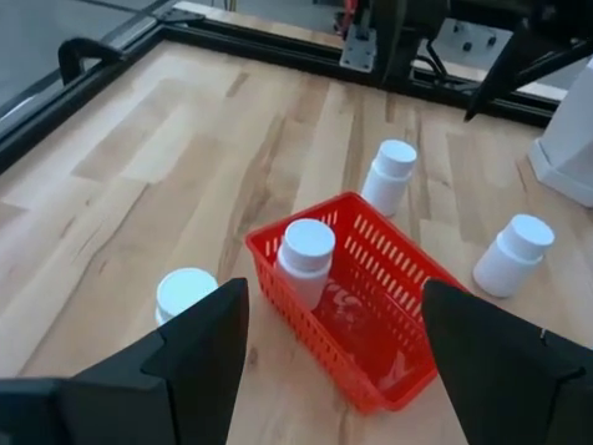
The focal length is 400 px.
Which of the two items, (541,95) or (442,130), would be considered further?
(541,95)

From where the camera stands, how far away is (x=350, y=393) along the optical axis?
26.6 cm

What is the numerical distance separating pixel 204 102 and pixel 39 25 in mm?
2695

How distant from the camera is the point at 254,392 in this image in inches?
10.72

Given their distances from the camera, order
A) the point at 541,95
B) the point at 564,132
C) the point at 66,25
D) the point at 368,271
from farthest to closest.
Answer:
the point at 66,25 → the point at 541,95 → the point at 564,132 → the point at 368,271

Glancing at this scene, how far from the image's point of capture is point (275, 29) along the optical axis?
715mm

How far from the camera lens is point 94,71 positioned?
0.503 m

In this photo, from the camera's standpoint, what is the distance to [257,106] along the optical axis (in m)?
0.536

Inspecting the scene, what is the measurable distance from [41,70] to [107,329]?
2405 millimetres

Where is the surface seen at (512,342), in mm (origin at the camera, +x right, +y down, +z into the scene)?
(37, 21, 68)

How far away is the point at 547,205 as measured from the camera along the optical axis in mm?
477

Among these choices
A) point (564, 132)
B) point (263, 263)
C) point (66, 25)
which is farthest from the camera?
point (66, 25)

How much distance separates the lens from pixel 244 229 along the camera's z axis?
1.233ft

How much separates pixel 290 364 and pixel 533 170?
431 mm

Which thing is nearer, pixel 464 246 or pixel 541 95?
pixel 464 246

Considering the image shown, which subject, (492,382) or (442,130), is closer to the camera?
(492,382)

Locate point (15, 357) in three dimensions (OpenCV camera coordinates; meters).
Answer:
(-0.186, 0.089, 0.265)

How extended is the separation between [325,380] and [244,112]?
35.6 centimetres

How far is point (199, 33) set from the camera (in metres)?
0.632

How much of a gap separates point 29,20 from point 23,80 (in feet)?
2.546

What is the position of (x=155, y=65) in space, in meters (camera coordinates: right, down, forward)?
(-0.201, -0.223, 0.575)

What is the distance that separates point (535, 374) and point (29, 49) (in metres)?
2.899

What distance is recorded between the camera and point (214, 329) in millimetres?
76
